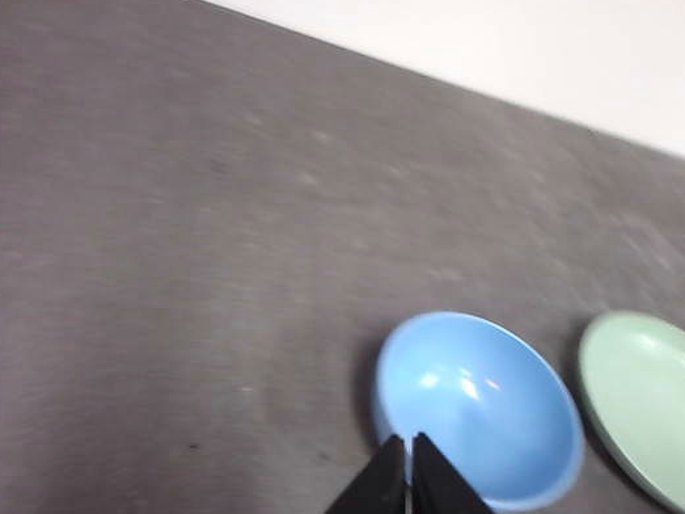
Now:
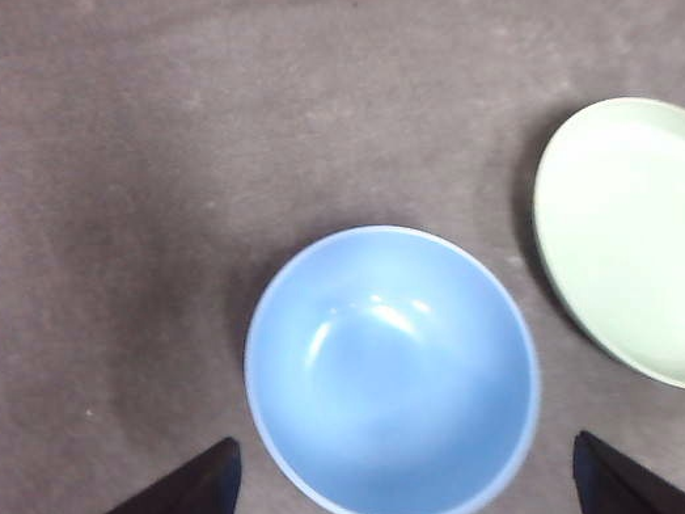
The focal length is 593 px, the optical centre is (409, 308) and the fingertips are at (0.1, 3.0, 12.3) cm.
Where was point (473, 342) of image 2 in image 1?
[530, 421]
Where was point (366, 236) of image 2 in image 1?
[470, 319]
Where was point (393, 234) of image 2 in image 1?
[488, 326]
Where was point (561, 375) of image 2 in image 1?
[591, 489]
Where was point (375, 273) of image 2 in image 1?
[467, 352]
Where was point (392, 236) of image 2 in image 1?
[487, 328]
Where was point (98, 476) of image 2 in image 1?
[241, 432]
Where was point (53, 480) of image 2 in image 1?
[207, 424]
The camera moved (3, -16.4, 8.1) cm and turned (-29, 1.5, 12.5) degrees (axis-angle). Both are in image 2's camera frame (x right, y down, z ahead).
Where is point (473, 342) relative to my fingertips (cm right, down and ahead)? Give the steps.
Same point in image 1: (530, 421)
Lens distortion: small
Corrected for the turn = (530, 421) rotated by (29, -1.5, -12.5) degrees = (507, 86)
Shift in y = 86 − 342 = -256 px
Pixels from centre = 86 − 308 = -222 px
Depth = (focal length × move down − pixels from centre × move ahead) / shift = (593 × (-16.4) − (-222) × 8.1) / (-256) = (-9725.2 − (-1798.2)) / (-256) = -7927 / (-256) = 31.0 cm
Right of the camera = (x − centre x) × depth / focal length = (473 − 409) × 31.0 / 593 = 3.3 cm
Down from the camera = (y − centre y) × depth / focal length = (342 − 308) × 31.0 / 593 = 1.8 cm
Offset = (right, down, depth) − fingertips = (3.3, 1.8, 31.0) − (0.1, 3.0, 12.3) = (3.2, -1.2, 18.7) cm
Would closing now pinch that exact spot? no
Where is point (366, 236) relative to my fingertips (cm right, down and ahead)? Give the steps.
Same point in image 1: (470, 319)
Lens distortion: small
Corrected for the turn = (470, 319) rotated by (29, -1.5, -12.5) degrees = (426, -18)
Shift in y = -18 − 236 = -254 px
Pixels from centre = -18 − 308 = -326 px
Depth = (focal length × move down − pixels from centre × move ahead) / shift = (593 × (-16.4) − (-326) × 8.1) / (-254) = (-9725.2 − (-2640.6)) / (-254) = -7084.6 / (-254) = 27.9 cm
Right of the camera = (x − centre x) × depth / focal length = (366 − 409) × 27.9 / 593 = -2.0 cm
Down from the camera = (y − centre y) × depth / focal length = (236 − 308) × 27.9 / 593 = -3.4 cm
Offset = (right, down, depth) − fingertips = (-2.0, -3.4, 27.9) − (0.1, 3.0, 12.3) = (-2.1, -6.4, 15.6) cm
Would closing now pinch that exact spot? no
